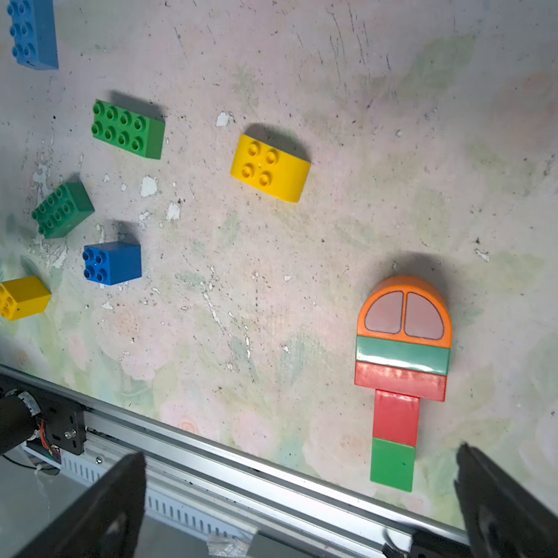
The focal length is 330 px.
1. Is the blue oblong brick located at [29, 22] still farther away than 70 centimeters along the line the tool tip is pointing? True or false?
False
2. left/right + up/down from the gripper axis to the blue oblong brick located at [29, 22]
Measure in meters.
It's 0.255 meters left and 0.152 meters up.
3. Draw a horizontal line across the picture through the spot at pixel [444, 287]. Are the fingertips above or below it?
The fingertips appear below the spot at pixel [444, 287] in the picture.
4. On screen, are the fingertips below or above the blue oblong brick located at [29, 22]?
In the photo, the fingertips are below the blue oblong brick located at [29, 22].
